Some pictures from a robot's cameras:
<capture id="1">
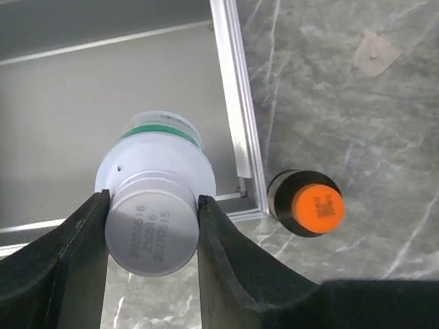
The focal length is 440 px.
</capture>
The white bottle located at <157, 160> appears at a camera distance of fifteen centimetres.
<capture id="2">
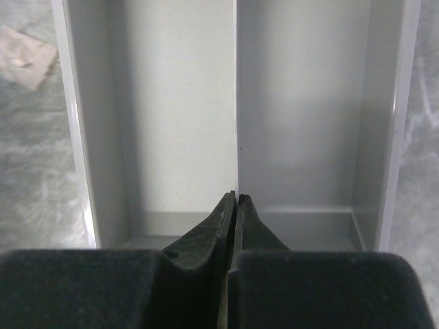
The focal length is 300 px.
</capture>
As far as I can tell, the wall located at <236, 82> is seventeen centimetres from the camera.
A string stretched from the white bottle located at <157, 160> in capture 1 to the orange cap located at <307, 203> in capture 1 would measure fourteen centimetres.
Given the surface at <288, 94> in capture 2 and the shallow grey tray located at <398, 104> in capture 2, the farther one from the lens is the surface at <288, 94> in capture 2.
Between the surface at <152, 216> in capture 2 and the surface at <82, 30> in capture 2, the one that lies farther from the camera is the surface at <152, 216> in capture 2.
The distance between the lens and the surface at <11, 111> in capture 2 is twenty centimetres.
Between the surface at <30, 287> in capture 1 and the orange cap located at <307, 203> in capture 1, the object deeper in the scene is the orange cap located at <307, 203> in capture 1.
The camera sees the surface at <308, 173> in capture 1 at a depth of thirty centimetres.
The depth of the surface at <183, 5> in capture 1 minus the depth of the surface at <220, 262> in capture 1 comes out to twenty-three centimetres.
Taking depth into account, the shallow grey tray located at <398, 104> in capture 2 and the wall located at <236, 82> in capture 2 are nine centimetres apart.
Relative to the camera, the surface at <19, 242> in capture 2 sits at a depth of twenty-three centimetres.
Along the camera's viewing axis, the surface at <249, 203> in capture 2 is twelve centimetres out.
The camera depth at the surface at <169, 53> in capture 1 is thirty-seven centimetres.
